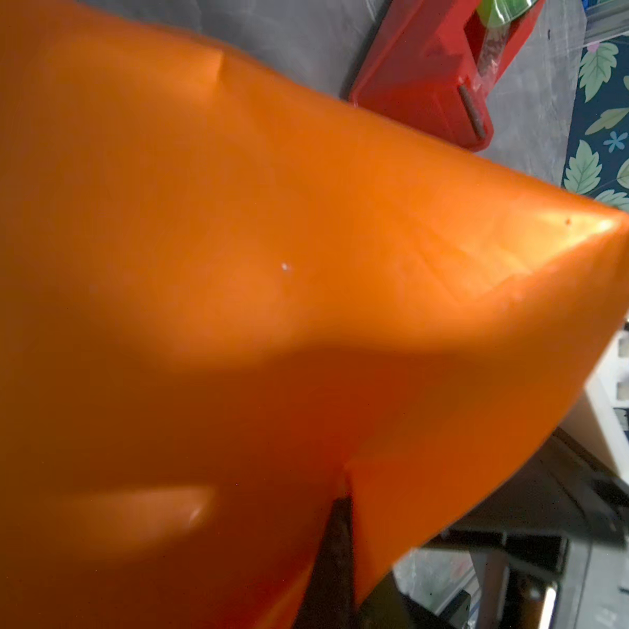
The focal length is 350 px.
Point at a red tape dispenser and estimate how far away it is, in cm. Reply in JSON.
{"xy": [432, 71], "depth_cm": 16.5}
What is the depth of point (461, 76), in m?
0.159
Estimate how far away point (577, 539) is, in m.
0.080
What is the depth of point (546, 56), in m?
0.410
